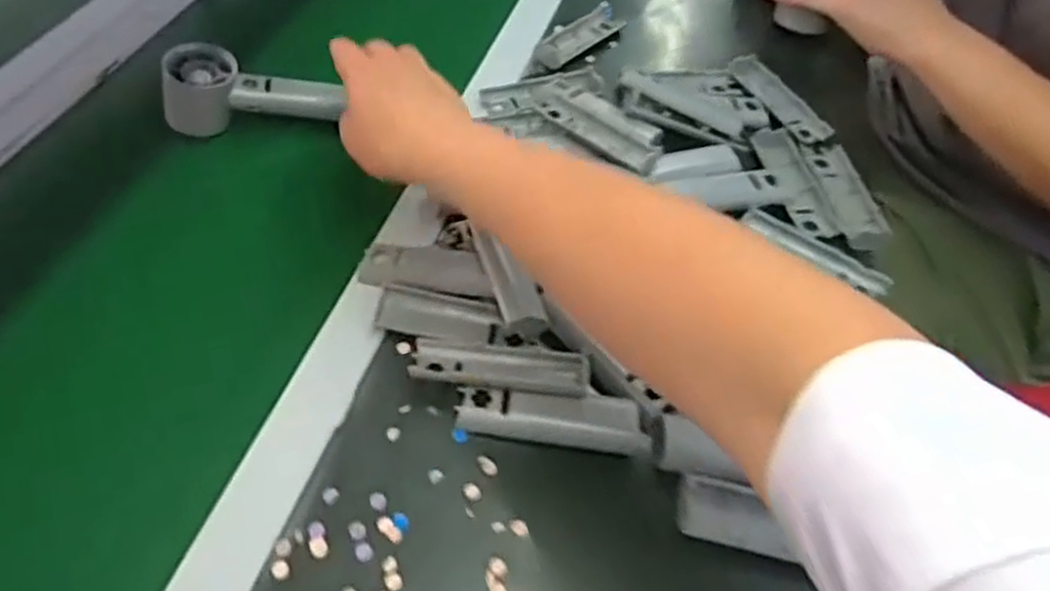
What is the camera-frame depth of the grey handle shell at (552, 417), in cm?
44.7
